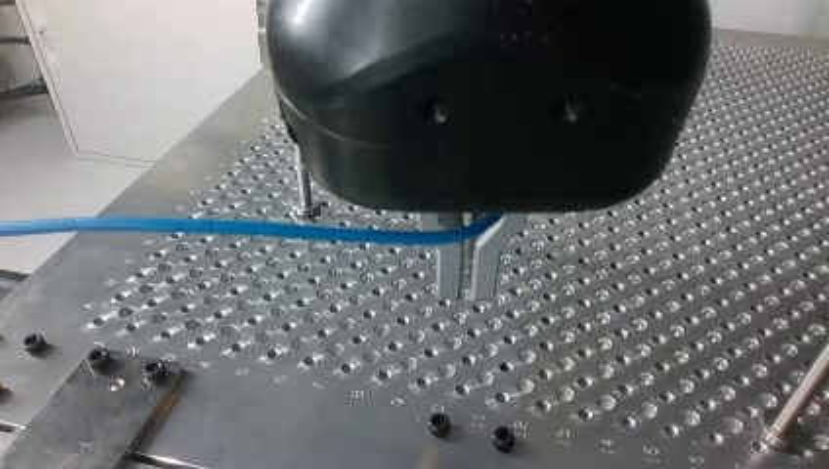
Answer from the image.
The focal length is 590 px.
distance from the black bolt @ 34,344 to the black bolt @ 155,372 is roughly 0.07 m
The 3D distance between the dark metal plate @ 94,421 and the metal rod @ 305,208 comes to 0.18 m.
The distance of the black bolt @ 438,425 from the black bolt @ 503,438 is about 0.03 m.
